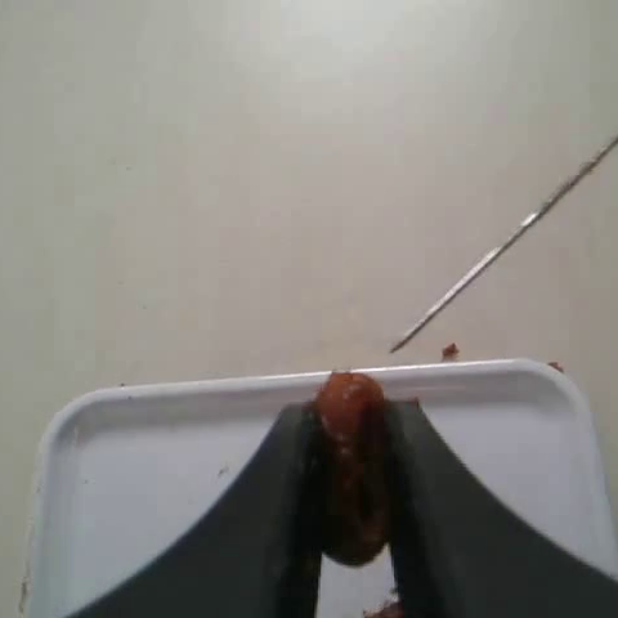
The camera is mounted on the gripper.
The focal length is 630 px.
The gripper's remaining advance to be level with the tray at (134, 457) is 158 mm.
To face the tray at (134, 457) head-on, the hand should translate 101 mm left and 117 mm down.
